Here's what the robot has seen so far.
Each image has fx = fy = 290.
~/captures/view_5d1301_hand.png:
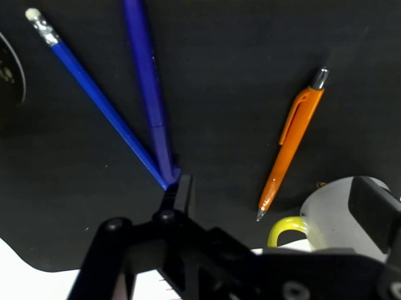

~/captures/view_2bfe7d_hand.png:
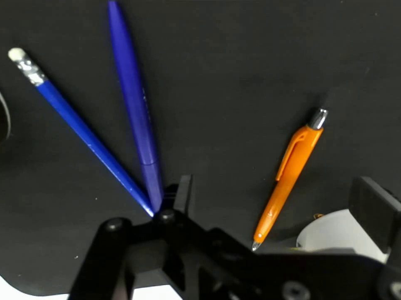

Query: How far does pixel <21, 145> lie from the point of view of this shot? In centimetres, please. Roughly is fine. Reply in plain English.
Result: Measured from the camera, pixel <21, 145> is 18 centimeters away.
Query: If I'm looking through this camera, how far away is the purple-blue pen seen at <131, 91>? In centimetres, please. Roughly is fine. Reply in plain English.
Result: In this image, the depth of the purple-blue pen seen at <131, 91> is roughly 15 centimeters.
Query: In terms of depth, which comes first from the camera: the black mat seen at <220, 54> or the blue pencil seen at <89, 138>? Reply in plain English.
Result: The nearer to the camera, of the black mat seen at <220, 54> and the blue pencil seen at <89, 138>, is the black mat.
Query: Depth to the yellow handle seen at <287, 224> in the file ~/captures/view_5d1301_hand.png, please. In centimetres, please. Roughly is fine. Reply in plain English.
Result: The distance from the camera to the yellow handle seen at <287, 224> in the file ~/captures/view_5d1301_hand.png is 25 centimeters.
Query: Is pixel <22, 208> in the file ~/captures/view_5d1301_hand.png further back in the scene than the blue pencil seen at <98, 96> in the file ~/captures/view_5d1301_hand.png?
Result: yes
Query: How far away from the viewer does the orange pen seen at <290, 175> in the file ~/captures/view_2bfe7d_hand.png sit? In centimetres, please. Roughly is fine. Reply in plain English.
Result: The orange pen seen at <290, 175> in the file ~/captures/view_2bfe7d_hand.png is at a depth of 19 centimeters.
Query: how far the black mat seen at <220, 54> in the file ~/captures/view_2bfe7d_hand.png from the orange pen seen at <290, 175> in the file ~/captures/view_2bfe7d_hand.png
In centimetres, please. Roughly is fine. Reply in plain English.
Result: Straight-line distance, the black mat seen at <220, 54> in the file ~/captures/view_2bfe7d_hand.png to the orange pen seen at <290, 175> in the file ~/captures/view_2bfe7d_hand.png: 9 centimeters.
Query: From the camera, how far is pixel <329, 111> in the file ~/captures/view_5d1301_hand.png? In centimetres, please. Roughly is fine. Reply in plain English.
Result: The range from the camera to pixel <329, 111> in the file ~/captures/view_5d1301_hand.png is 19 centimeters.
